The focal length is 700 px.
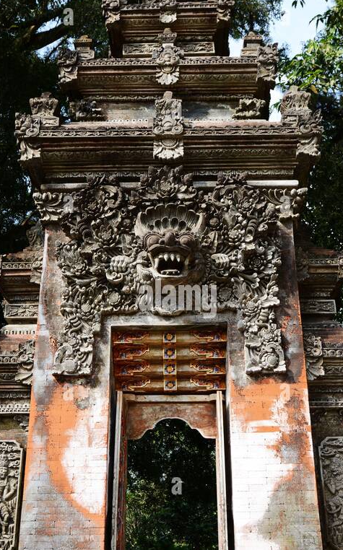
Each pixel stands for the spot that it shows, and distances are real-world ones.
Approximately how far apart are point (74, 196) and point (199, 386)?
10.3 feet

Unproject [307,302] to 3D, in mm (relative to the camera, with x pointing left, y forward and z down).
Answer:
(-2006, 10305, 416)

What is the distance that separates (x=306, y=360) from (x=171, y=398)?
1.93 metres

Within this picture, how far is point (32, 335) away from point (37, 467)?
231 centimetres

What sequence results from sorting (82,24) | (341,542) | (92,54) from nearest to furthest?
1. (341,542)
2. (92,54)
3. (82,24)

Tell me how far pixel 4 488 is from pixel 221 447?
2.87 metres

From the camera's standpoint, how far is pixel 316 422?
9.27 meters

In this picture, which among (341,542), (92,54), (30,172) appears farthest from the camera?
(92,54)

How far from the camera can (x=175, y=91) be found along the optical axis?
1141 centimetres

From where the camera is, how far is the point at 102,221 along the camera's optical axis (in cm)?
943

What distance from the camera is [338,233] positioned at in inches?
713

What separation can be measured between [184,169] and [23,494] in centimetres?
487

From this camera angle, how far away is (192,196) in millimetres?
9398

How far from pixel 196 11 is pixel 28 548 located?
9559 mm

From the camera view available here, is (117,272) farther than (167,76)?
No

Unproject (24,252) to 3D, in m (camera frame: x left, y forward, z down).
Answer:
(2.23, 10.65, -0.33)

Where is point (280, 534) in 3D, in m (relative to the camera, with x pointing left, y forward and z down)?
(-1.27, 7.89, 3.02)

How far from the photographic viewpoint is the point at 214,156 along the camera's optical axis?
9909 millimetres

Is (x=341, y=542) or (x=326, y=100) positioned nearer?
(x=341, y=542)

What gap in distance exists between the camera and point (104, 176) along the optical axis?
964 centimetres

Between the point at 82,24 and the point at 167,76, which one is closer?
the point at 167,76

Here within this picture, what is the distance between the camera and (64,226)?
9529 millimetres

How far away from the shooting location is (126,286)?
9.16 m
